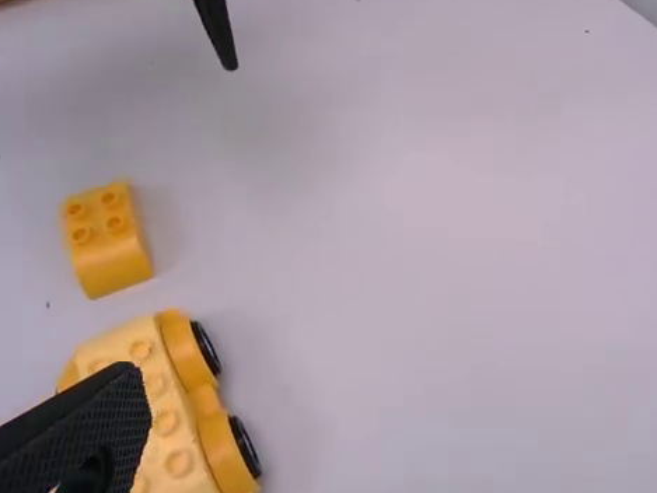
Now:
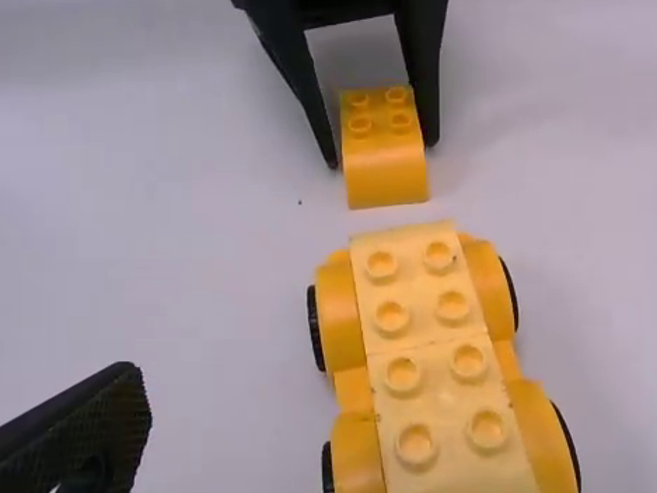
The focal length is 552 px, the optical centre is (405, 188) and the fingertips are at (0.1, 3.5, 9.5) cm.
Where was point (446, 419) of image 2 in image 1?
[153, 464]
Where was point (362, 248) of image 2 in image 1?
[83, 358]
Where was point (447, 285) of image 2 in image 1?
[146, 370]
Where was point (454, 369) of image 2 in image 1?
[157, 429]
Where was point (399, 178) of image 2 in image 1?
[123, 267]
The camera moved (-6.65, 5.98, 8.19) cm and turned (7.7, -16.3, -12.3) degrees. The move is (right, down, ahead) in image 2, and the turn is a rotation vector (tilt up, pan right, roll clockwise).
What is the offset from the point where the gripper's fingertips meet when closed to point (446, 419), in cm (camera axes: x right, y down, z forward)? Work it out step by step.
Same point in image 1: (153, 464)
Lens distortion: small
Without the rotation = (153, 464) rotated by (-7.7, 16.3, 12.3) degrees = (256, 486)
Shift in x = 256 - 446 = -190 px
Pixels from centre = 256 - 405 = -149 px
Depth = (focal length · move right - pixels from centre · move ahead) / shift = (552 · (-6.65) - (-149) · 8.19) / (-190) = (-3670.8 - (-1220.31)) / (-190) = -2450.49 / (-190) = 12.9 cm
Right of the camera = (x - centre x) · depth / focal length = (446 - 405) · 12.9 / 552 = 1.0 cm
Down from the camera = (y - centre y) · depth / focal length = (419 - 188) · 12.9 / 552 = 5.4 cm
Offset = (right, down, depth) - fingertips = (1.0, 5.4, 12.9) - (0.1, 3.5, 9.5) = (0.9, 1.9, 3.4) cm
Is that point where the fingertips would close? no
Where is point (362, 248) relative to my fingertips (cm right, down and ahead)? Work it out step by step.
Same point in image 1: (83, 358)
Lens distortion: small
Without the rotation = (83, 358) rotated by (-7.7, 16.3, 12.3) degrees = (226, 364)
Shift in x = 226 - 362 = -136 px
Pixels from centre = 226 - 405 = -179 px
Depth = (focal length · move right - pixels from centre · move ahead) / shift = (552 · (-6.65) - (-179) · 8.19) / (-136) = (-3670.8 - (-1466.01)) / (-136) = -2204.79 / (-136) = 16.2 cm
Right of the camera = (x - centre x) · depth / focal length = (362 - 405) · 16.2 / 552 = -1.3 cm
Down from the camera = (y - centre y) · depth / focal length = (248 - 188) · 16.2 / 552 = 1.8 cm
Offset = (right, down, depth) - fingertips = (-1.3, 1.8, 16.2) - (0.1, 3.5, 9.5) = (-1.4, -1.7, 6.7) cm
Is that point where the fingertips would close? no
